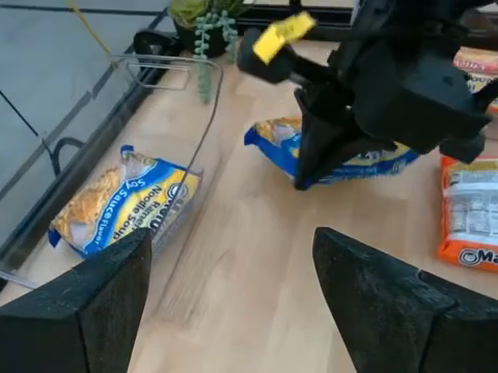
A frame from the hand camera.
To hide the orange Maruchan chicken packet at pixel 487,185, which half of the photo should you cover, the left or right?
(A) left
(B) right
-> B
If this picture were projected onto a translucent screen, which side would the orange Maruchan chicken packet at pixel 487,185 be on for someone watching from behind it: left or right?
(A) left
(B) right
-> A
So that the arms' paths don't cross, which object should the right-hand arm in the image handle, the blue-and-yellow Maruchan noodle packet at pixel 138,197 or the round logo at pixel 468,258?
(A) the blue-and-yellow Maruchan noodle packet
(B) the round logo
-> B
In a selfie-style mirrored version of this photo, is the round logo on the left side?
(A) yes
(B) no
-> A
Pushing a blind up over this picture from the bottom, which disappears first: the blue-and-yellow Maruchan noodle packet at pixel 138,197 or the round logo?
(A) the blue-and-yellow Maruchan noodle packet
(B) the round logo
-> B
